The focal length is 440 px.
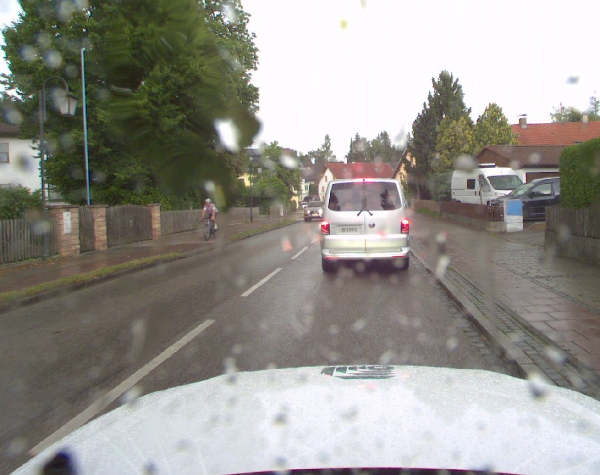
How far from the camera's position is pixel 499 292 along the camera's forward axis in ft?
20.8

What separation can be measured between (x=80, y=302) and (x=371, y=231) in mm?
5074

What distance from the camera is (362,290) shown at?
28.5 feet

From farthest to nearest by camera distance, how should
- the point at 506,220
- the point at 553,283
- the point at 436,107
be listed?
the point at 436,107 → the point at 506,220 → the point at 553,283

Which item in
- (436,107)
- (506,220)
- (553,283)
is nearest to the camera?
(553,283)

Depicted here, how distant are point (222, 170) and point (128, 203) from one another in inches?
377

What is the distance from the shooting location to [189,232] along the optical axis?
22202 mm

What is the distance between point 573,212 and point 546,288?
12.6 ft

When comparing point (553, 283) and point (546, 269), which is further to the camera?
point (546, 269)

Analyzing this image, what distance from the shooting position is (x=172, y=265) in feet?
38.0

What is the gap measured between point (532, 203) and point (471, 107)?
18.3m

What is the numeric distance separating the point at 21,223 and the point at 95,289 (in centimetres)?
452

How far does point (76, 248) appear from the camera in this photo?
1357 centimetres

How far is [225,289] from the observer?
316 inches

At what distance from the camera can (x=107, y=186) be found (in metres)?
18.1

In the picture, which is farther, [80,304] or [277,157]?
[277,157]

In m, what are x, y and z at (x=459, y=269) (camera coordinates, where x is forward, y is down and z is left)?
(8.35, 0.60, -3.10)

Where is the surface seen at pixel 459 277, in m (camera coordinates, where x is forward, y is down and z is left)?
(7.59, 0.68, -2.82)

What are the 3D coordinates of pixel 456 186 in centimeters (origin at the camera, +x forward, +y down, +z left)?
(2424, -284, -896)

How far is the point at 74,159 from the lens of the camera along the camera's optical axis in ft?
54.4

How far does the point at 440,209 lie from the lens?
28701mm

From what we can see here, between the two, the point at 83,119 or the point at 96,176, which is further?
the point at 96,176

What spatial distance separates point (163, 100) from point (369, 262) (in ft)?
40.0
